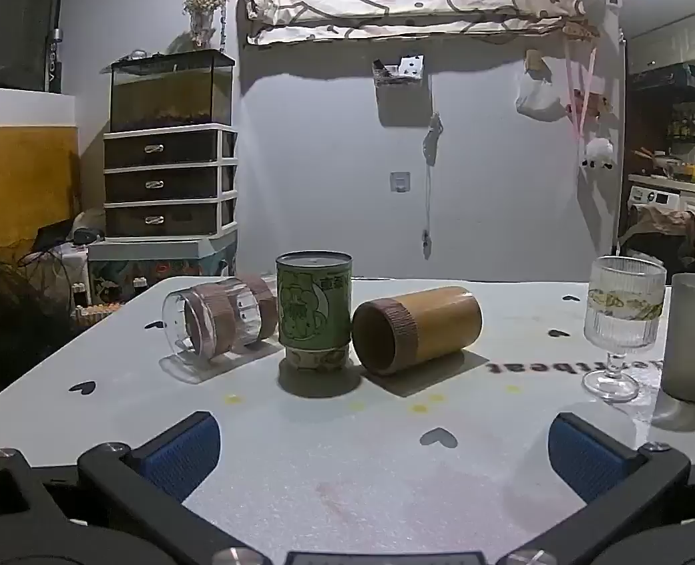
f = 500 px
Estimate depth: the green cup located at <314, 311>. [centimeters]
45.6 cm

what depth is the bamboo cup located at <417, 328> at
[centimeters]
45.0 cm

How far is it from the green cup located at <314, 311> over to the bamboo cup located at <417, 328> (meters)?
0.096 m

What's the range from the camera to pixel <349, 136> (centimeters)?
134.7 cm

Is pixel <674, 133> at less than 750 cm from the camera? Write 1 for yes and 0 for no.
1

